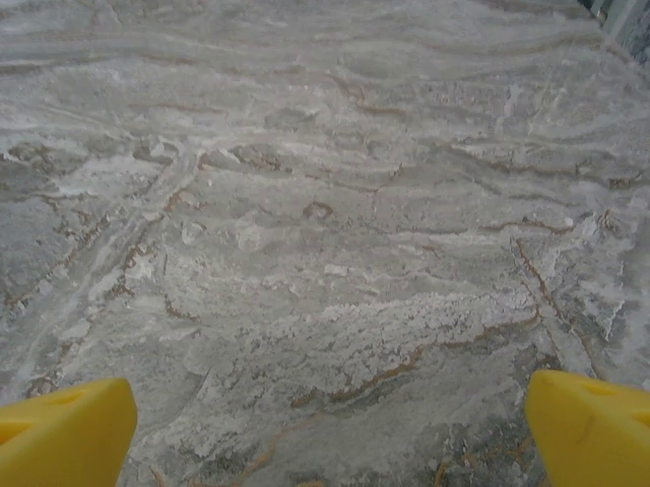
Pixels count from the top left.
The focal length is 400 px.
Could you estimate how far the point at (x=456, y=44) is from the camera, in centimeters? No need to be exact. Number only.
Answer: 30
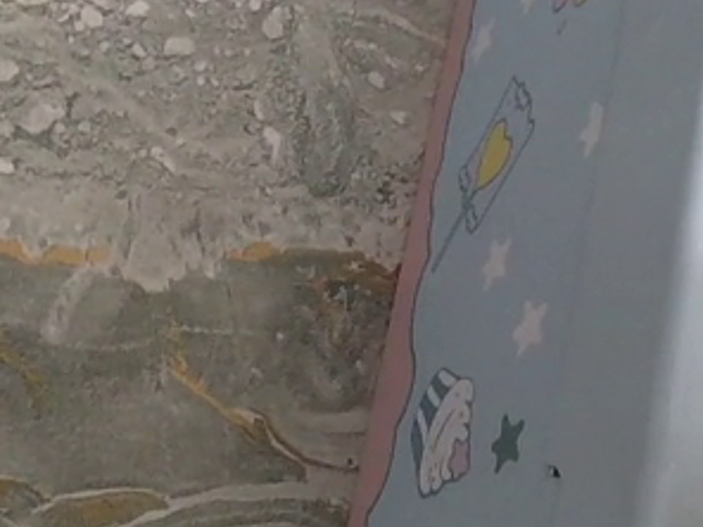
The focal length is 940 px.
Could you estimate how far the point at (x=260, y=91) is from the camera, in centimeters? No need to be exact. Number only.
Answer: 15
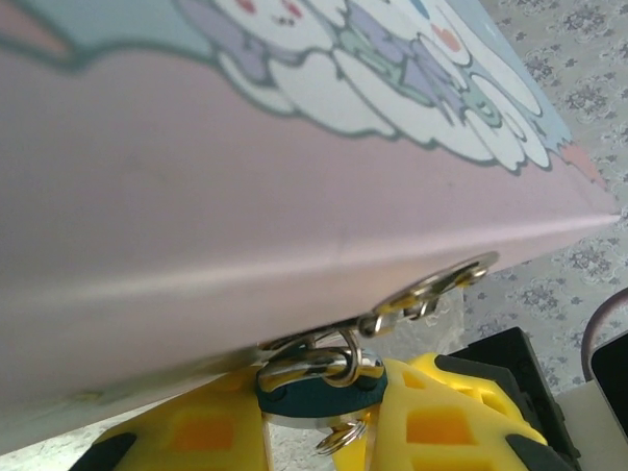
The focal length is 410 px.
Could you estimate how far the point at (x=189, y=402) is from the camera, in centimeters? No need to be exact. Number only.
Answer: 7
